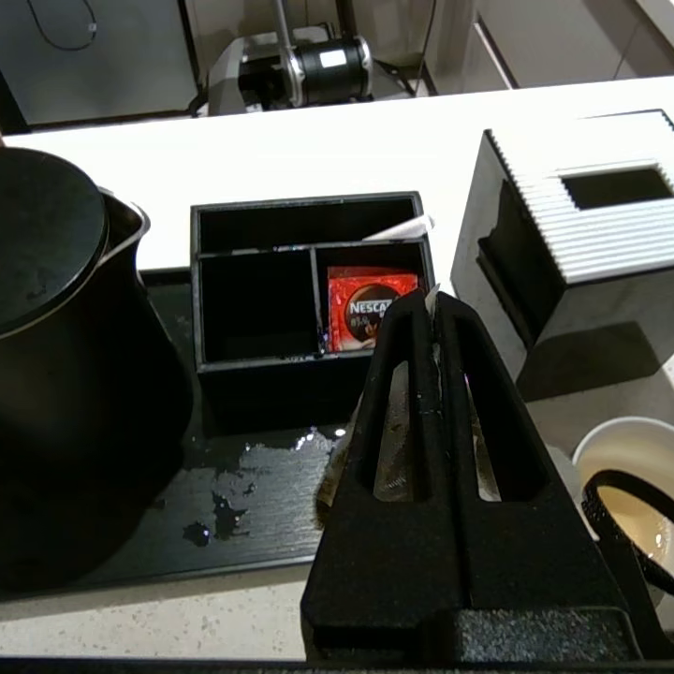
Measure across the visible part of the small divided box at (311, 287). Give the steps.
Actual span ≈ 16.0 cm
Edge pixels: (306, 199), (321, 423)
Span in pixels = sqrt((321 - 306)^2 + (423 - 199)^2) = 225 px
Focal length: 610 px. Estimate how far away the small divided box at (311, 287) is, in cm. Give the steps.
Depth = focal length * actual span / span in pixels = 610 * 16.0 / 225 = 43.4 cm
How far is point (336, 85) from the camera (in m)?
1.365
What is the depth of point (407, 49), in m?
1.756
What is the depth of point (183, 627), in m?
0.362
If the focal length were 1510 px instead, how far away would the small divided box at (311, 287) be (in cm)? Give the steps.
Depth = focal length * actual span / span in pixels = 1510 * 16.0 / 225 = 107.4 cm
